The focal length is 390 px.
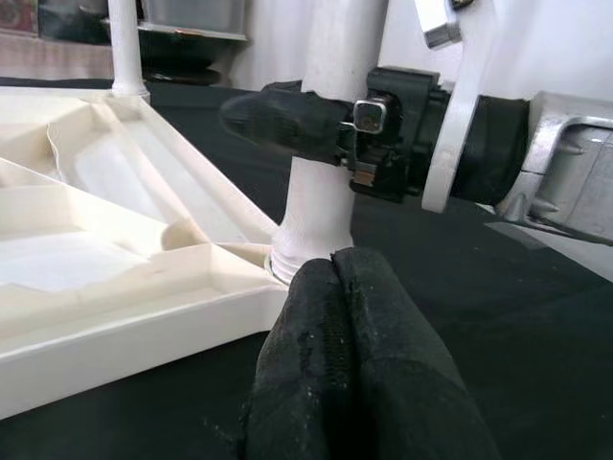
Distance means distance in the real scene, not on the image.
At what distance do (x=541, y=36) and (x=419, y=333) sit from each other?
0.585m

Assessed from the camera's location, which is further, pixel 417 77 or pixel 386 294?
pixel 417 77

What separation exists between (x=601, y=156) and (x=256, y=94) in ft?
0.473

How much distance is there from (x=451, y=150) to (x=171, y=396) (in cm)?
18.4

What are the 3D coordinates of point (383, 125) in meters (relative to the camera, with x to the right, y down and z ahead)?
(0.032, -0.046, 0.161)

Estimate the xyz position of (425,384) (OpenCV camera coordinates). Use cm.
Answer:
(1.9, 2.4, 6.2)

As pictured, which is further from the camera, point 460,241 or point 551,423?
point 460,241

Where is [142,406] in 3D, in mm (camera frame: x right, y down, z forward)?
(-84, 89, 199)

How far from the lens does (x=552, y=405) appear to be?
24.9cm

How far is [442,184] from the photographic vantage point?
0.544 feet

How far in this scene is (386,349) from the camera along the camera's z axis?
0.202 feet

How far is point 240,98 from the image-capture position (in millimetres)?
179

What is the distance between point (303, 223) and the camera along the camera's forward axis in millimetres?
211

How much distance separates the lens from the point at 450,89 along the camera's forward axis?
165 mm

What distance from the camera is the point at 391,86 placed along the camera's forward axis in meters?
0.165

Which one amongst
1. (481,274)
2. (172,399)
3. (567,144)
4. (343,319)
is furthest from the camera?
(481,274)

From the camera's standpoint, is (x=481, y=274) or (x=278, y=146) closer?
(x=278, y=146)

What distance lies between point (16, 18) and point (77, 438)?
4.319 ft

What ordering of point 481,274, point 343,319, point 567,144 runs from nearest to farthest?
point 343,319 < point 567,144 < point 481,274

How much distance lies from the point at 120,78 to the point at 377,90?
0.463 m

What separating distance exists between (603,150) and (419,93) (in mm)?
73

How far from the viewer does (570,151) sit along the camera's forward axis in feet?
0.491

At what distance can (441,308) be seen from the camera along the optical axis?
323 mm
